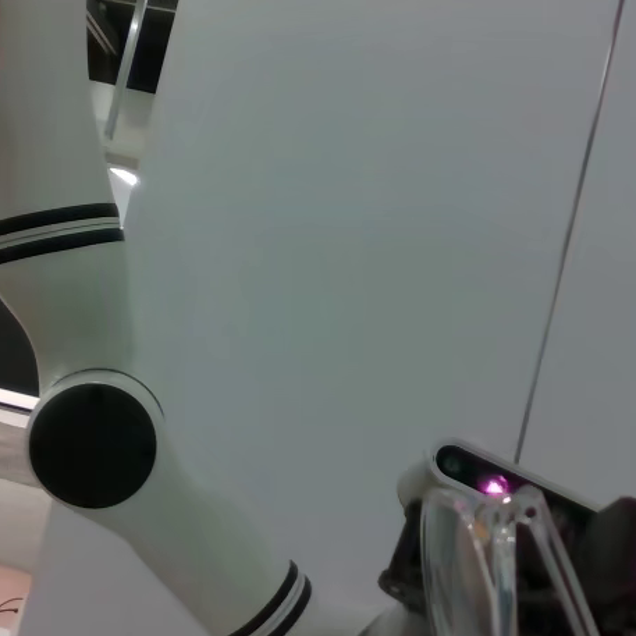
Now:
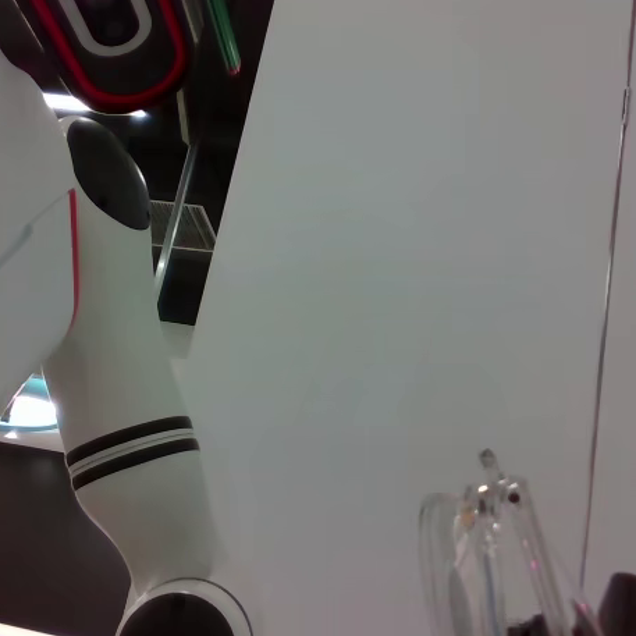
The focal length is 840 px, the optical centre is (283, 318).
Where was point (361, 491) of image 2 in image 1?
[324, 279]
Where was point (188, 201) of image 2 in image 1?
out of view
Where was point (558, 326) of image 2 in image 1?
[546, 112]
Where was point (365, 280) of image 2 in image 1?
[343, 51]
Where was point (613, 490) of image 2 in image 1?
[579, 286]
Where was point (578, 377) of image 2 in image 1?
[559, 169]
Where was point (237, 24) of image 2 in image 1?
out of view
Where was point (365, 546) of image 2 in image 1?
[324, 332]
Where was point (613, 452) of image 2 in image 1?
[584, 249]
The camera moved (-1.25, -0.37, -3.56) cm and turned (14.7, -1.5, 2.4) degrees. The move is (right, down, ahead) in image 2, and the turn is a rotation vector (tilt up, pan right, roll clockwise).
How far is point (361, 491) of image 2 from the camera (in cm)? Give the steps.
Same point in image 1: (324, 279)
Lens distortion: small
Without the rotation = (324, 279) rotated by (-14.7, 1.5, -2.4) degrees = (350, 495)
Shift in x = 350 - 361 = -11 px
Pixels from centre = 350 - 283 = 67 px
Depth = (focal length * move right - pixels from centre * move ahead) / shift = (840 * (-1.25) - 67 * (-3.56)) / (-11) = (-1050 - (-238.52)) / (-11) = -811.48 / (-11) = 73.8 cm
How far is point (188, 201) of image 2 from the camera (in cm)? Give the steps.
Same point in image 1: out of view, so can't triangulate
Estimated depth ≈ 397.9 cm
